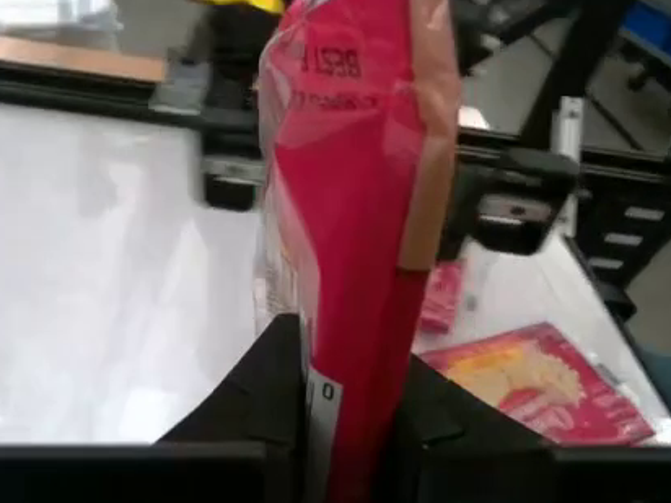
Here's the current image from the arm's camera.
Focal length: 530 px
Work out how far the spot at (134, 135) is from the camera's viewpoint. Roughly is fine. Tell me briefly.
Depth: 551 mm.

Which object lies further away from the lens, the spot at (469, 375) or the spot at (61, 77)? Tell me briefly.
The spot at (61, 77) is more distant.

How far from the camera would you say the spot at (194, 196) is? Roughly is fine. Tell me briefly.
500 mm or so.

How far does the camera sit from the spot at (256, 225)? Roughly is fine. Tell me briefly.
Looks like 487 mm.

